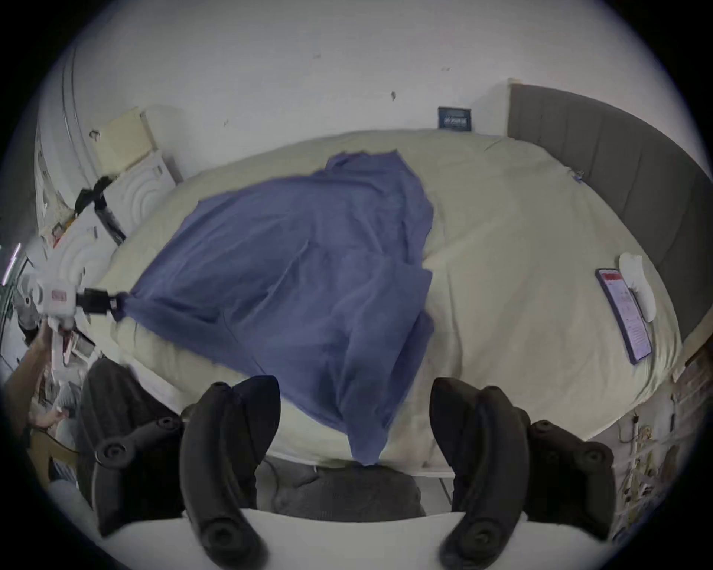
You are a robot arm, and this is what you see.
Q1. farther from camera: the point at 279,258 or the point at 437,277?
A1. The point at 279,258

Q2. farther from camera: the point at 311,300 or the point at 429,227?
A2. The point at 429,227

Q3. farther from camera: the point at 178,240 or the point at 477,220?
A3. The point at 178,240

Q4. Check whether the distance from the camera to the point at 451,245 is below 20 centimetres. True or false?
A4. False

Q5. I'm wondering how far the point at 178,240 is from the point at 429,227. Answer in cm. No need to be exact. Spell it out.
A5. Fifty-four centimetres

